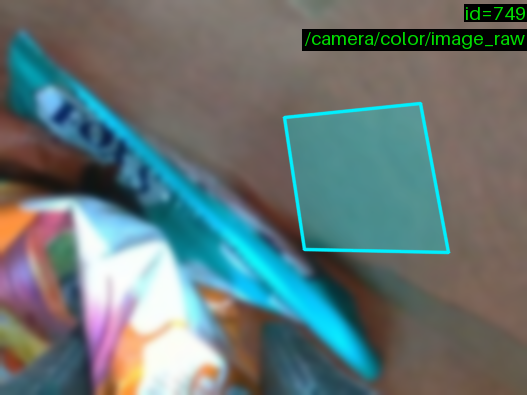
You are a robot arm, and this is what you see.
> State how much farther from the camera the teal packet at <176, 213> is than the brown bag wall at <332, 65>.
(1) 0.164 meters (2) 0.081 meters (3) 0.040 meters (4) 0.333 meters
3
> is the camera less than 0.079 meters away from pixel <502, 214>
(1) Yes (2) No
2
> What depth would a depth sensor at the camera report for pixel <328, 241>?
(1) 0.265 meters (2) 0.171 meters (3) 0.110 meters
2
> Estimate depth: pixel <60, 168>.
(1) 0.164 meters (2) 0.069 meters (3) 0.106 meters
1
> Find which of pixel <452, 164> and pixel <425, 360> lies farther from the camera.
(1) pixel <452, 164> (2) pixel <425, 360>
2
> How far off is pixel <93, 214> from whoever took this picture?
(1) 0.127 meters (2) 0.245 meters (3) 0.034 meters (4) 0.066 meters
1
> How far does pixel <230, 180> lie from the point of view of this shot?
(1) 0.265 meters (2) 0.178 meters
2
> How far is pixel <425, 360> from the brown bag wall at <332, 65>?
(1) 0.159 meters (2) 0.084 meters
2
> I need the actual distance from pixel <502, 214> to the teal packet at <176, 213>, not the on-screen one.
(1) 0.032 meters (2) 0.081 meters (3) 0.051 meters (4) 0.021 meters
2
